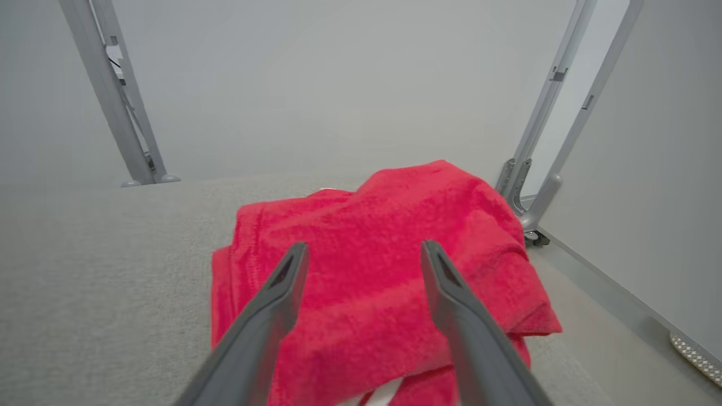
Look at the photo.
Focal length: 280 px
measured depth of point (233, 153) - 62.7 centimeters
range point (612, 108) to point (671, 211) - 23.6 centimeters
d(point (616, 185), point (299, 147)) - 69.9 centimeters
